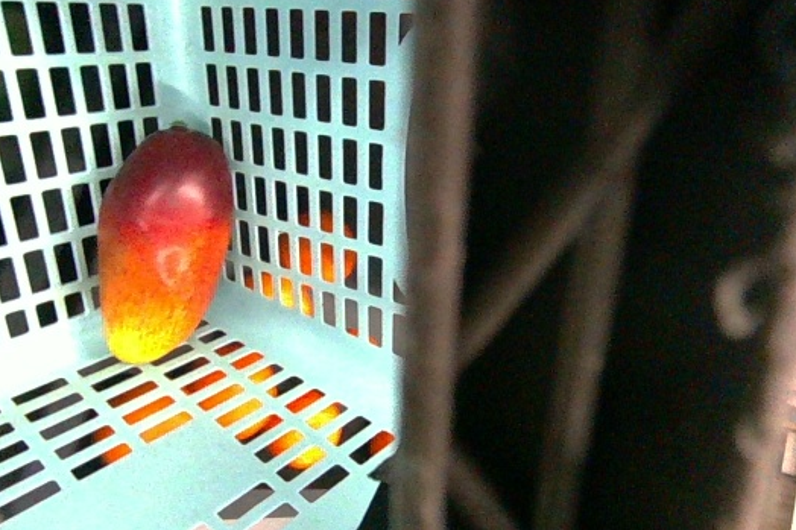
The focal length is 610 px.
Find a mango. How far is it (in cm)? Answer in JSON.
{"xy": [163, 246], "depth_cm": 27.8}
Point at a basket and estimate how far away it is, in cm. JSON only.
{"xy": [15, 128], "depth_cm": 25.3}
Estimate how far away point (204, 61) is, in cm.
29.4
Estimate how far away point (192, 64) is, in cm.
29.8
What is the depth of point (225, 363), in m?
0.311
